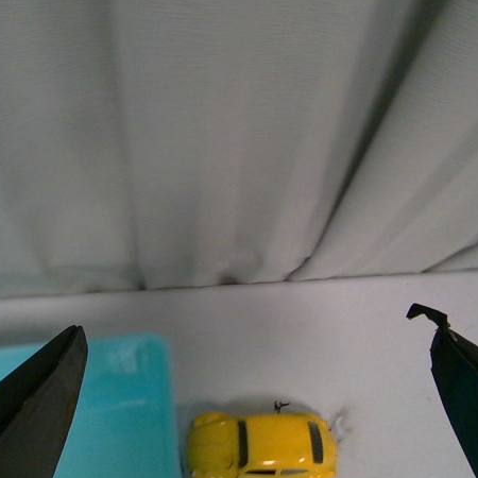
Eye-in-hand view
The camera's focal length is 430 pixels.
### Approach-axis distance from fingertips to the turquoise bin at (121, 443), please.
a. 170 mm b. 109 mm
b

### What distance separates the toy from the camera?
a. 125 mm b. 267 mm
b

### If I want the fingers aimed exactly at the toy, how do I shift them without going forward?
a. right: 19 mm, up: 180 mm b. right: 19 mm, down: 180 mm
b

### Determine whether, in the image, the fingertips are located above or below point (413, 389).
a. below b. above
b

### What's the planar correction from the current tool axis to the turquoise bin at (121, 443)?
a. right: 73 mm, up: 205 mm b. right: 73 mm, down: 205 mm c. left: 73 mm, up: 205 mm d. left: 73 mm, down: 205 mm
d

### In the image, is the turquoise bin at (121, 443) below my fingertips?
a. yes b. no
a

